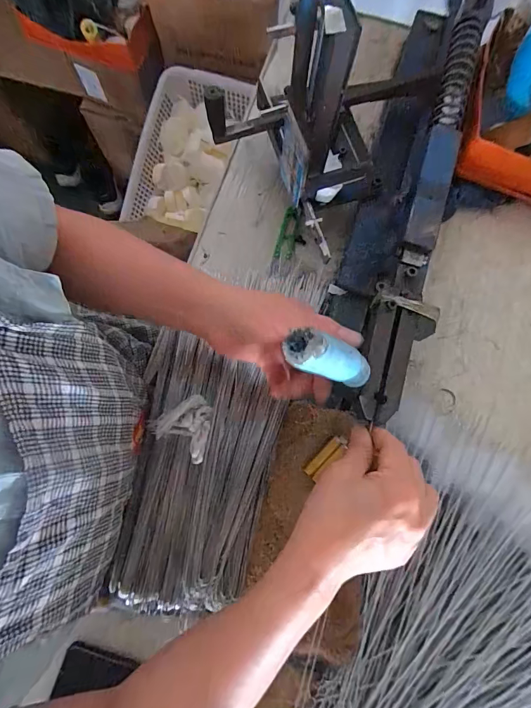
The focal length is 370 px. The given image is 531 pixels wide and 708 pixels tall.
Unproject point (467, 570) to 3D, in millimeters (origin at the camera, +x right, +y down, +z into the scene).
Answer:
(188, 202, 342)

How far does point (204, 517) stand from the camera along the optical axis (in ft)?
1.264

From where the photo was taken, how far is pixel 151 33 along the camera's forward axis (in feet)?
2.626

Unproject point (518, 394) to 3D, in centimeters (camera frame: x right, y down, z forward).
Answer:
(32.0, 5.2, 46.7)

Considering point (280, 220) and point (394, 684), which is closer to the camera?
point (394, 684)

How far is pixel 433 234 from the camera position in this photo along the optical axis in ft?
1.086

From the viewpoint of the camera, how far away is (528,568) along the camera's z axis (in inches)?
12.68

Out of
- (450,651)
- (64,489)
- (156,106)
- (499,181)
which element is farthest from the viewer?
(156,106)

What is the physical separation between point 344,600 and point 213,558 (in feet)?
0.439

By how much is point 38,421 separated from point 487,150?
1.822 feet

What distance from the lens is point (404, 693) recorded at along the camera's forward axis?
1.075 ft

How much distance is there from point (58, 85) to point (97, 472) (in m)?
1.093

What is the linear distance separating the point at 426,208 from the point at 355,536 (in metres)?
0.284

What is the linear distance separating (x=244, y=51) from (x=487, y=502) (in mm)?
878

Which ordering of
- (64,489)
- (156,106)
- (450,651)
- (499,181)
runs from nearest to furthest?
(64,489), (450,651), (499,181), (156,106)

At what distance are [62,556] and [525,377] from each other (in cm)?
53.3

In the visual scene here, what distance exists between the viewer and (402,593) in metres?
0.351

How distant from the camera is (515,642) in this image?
0.316m

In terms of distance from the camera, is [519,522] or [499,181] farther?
[499,181]

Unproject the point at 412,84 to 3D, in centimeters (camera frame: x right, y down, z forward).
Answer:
(17.9, -32.9, 44.8)

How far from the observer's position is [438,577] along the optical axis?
0.349 metres

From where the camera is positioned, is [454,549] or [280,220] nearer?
[454,549]

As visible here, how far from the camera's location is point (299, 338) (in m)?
0.219
